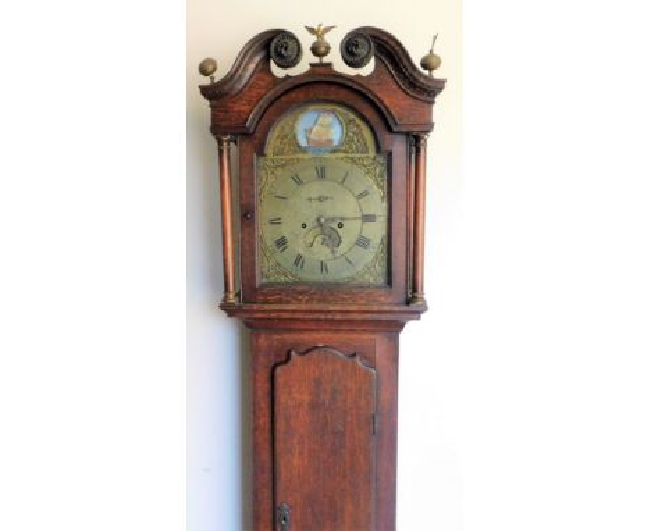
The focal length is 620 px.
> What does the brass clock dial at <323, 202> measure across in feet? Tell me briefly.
Somewhere near 1.0 feet.
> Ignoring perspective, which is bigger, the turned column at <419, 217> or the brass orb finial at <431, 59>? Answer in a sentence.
The turned column is bigger in reality.
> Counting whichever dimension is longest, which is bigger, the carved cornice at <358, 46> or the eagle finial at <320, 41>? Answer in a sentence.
It'd be the carved cornice.
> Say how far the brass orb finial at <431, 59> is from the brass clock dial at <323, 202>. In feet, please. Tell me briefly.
Approximately 1.4 feet.
